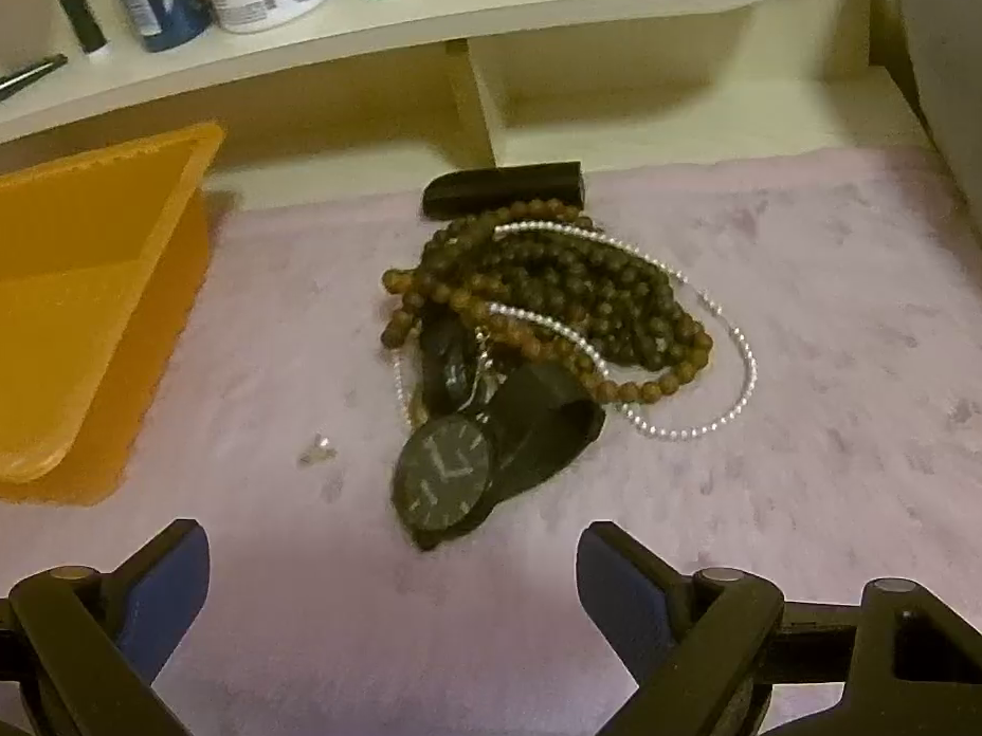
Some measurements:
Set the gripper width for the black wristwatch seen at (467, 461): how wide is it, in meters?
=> About 0.037 meters, judging by the image.
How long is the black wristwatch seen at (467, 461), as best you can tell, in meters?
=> I'd say 0.084 meters.
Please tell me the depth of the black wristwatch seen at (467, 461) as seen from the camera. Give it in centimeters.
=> Approximately 28.8 centimeters.
